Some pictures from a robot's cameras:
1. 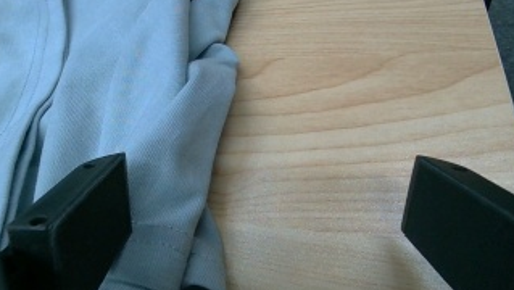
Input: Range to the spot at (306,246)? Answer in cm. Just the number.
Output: 11.7
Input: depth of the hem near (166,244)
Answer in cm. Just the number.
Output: 9.6
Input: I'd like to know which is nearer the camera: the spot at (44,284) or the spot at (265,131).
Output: spot at (44,284)
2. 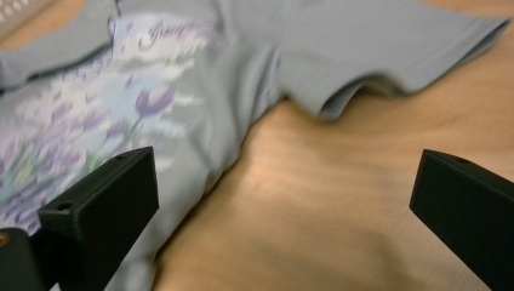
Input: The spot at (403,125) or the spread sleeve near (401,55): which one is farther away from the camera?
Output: spread sleeve near (401,55)
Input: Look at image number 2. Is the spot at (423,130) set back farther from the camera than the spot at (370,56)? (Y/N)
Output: N
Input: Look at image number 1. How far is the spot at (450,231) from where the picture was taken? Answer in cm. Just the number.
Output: 8.0
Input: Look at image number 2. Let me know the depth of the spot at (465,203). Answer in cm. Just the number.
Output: 6.6
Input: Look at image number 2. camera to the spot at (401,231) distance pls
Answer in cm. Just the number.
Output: 11.4
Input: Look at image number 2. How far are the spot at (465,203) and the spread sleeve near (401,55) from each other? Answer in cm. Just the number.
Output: 13.6
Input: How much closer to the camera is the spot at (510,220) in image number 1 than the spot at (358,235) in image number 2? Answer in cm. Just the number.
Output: 5.1
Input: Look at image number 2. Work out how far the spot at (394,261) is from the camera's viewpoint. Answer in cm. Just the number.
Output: 10.9
